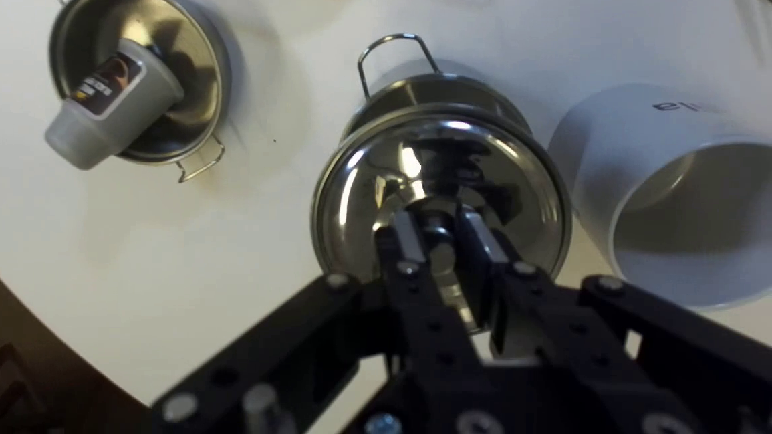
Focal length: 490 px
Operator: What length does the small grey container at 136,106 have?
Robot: About 7.3 cm.
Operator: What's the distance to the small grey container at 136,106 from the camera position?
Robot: Depth: 26.7 cm.
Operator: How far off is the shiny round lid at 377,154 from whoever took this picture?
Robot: About 18.4 cm from the camera.
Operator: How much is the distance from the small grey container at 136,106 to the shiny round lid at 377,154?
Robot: 15.4 cm or so.
